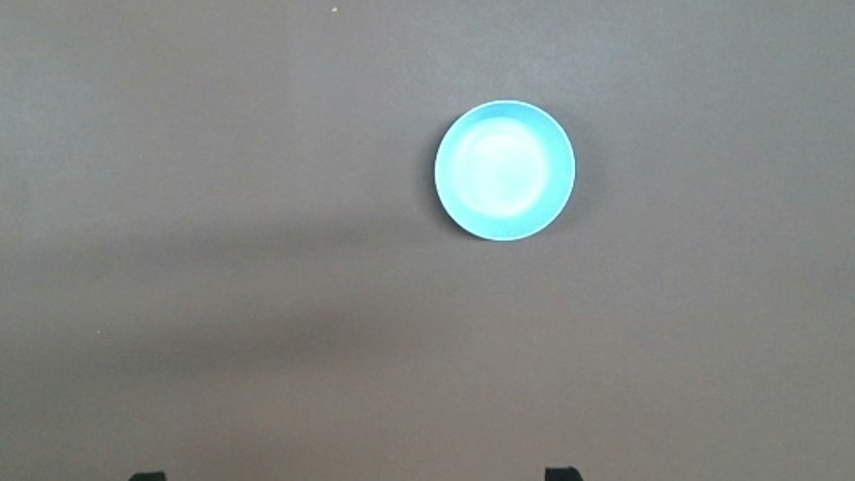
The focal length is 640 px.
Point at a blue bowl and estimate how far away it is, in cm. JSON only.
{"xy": [503, 170], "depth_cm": 57.8}
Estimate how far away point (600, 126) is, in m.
0.577
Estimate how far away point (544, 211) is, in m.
0.573
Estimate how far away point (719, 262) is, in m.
0.593
